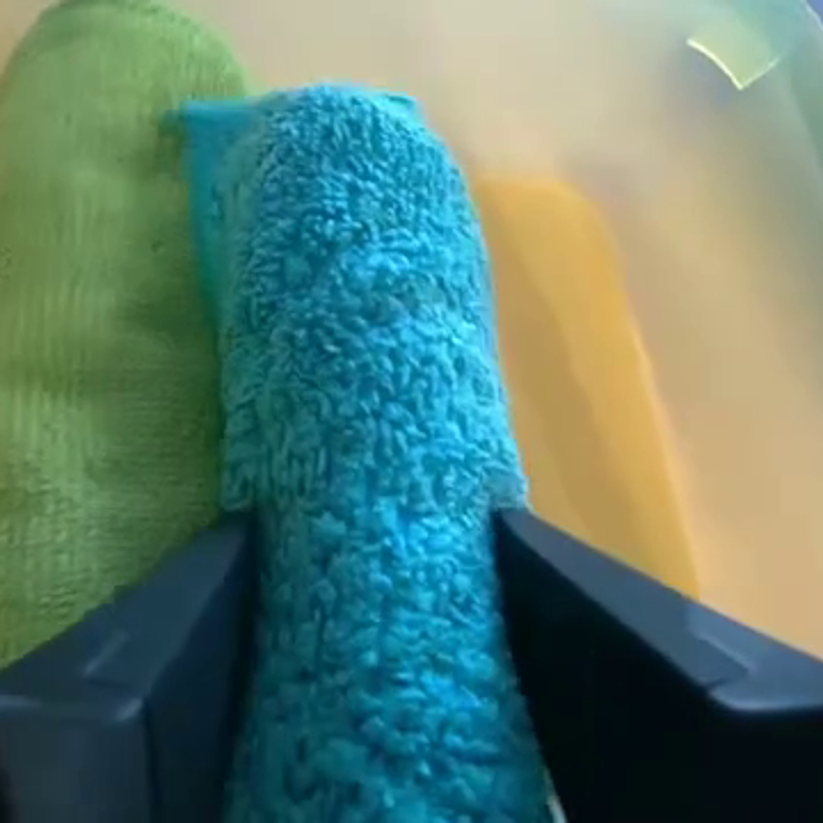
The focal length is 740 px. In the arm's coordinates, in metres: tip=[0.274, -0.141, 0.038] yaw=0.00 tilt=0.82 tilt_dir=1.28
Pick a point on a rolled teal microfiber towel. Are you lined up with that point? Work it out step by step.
Rolled teal microfiber towel: at (355, 389)
Where the gripper would land if lowered vertically: (374, 540)
Offset right in the image ~ -0.010 m
Offset up in the image ~ 0.015 m
Image right, in the arm's axes = (cos(yaw), sin(yaw)) = (cos(0.00), sin(0.00)) = (1.000, 0.000)
Image up, in the arm's axes = (-sin(yaw), cos(yaw)) = (0.000, 1.000)
Move = offset right * image right + offset up * image up = -0.010 * (1.000, 0.000) + 0.015 * (0.000, 1.000) = (-0.010, 0.015) m
Goal = tip + move = (0.274, -0.141) + (-0.010, 0.015) = (0.264, -0.126) m
Distance to move = sqrt((-0.010)**2 + 0.015**2) = 0.018 m
Lined up (within 0.02 m)? 0.018 < 0.02, so yes
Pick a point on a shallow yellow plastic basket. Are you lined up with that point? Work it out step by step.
Shallow yellow plastic basket: at (801, 344)
Where the gripper would land if lowered vertically: (374, 540)
Offset right in the image ~ 0.169 m
Offset up in the image ~ 0.088 m
Image right, in the arm's axes = (cos(yaw), sin(yaw)) = (cos(0.00), sin(0.00)) = (1.000, 0.000)
Image up, in the arm's axes = (-sin(yaw), cos(yaw)) = (0.000, 1.000)
Move = offset right * image right + offset up * image up = 0.169 * (1.000, 0.000) + 0.088 * (0.000, 1.000) = (0.169, 0.088) m
Goal = tip + move = (0.274, -0.141) + (0.169, 0.088) = (0.443, -0.053) m
Distance to move = sqrt(0.169**2 + 0.088**2) = 0.191 m
Lined up (within 0.02 m)? 0.191 >= 0.02, so no
